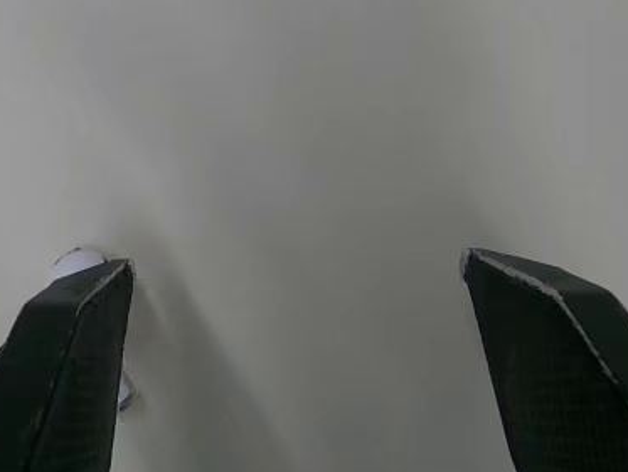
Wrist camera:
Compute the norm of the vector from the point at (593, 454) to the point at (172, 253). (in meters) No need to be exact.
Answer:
0.08 m.
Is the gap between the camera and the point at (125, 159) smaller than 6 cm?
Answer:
No.
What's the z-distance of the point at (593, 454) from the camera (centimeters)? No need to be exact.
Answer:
7 cm.
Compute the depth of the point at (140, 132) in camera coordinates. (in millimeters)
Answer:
125 mm.
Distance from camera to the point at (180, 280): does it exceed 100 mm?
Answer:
Yes.
